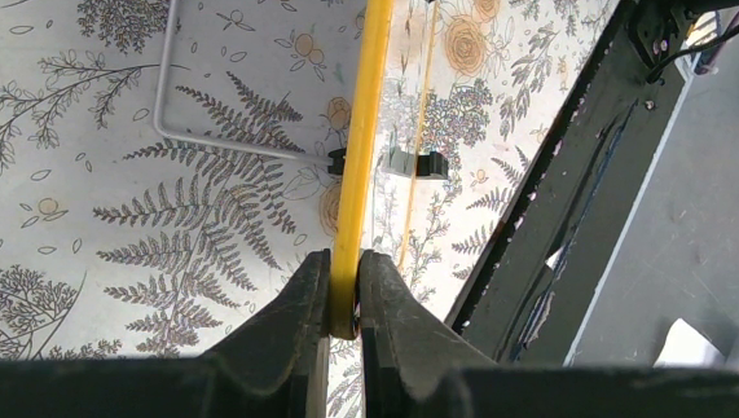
Operator: What's the length of the vector from the point at (544, 196) to the point at (448, 35)? Give it in inches.
Robot: Roughly 6.0 inches.
Operator: I need to know which is nearer the camera, the point at (448, 35) or the point at (545, 241).
Robot: The point at (448, 35).
Operator: What distance is the point at (544, 196) from the camera at? Give it in inches.
Robot: Roughly 17.5 inches.
Operator: Which object lies further away from the lens, the point at (150, 216) or the point at (328, 9)?
Robot: The point at (328, 9).
Operator: I want to know how far the point at (513, 16) is from the camera. Give it in inches.
Robot: Roughly 16.3 inches.
Operator: If I drew a straight line from the point at (513, 16) to the point at (549, 233), how long would it be? Give it in inches.
Robot: Roughly 6.8 inches.
Operator: Tell me how far into the scene the point at (549, 233) sits, measured from the camera. Give it in inches.
Robot: Roughly 17.8 inches.
